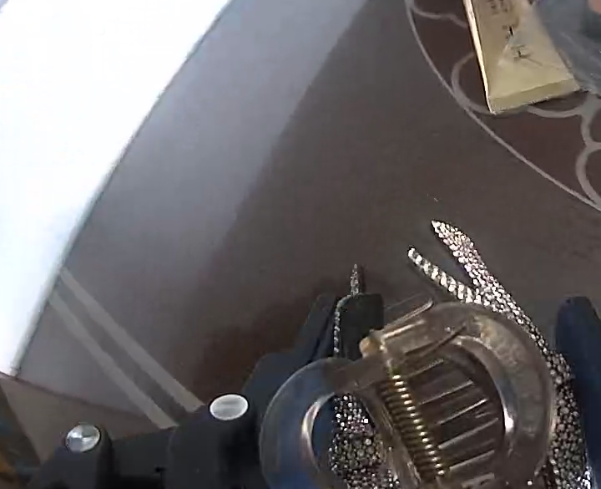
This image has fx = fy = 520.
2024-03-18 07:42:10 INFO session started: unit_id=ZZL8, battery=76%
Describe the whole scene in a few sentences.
A dark brown tabletop with pale line patterns is seen from above, with a bright white area at the left. Near the bottom, a translucent hair clip with a metal spring sits in front of some sparkly, silvery strips and black gripper parts. A gold-coloured tube lies near the top right corner.

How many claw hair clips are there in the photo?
Just one

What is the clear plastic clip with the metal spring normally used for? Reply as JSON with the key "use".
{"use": "holding hair in place"}

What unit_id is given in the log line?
ZZL8

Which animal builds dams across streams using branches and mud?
Beavers build dams across streams using branches and mud.

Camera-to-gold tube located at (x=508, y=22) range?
162 mm.

